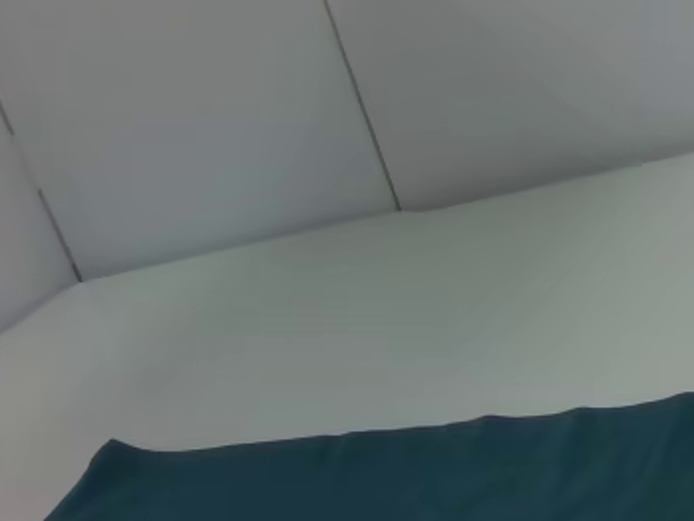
- In terms of depth, which comes first from the camera: the spot at (547,223) or the spot at (156,30)?
- the spot at (547,223)
- In terms of depth, which comes first from the camera: the spot at (687,164) or the spot at (124,32)?
- the spot at (687,164)
- If I drew a straight line from the spot at (124,32) to the spot at (547,223), how long would it be?
- 45.9 cm
- How far back from the lens is the spot at (207,239)?
- 118.3 cm
- If you measured straight from the spot at (102,110) to the spot at (156,30) with a ruler, what would you get?
- 10.9 cm
- how far away is the spot at (20,86) from the camera in this shot
- 120.0 cm
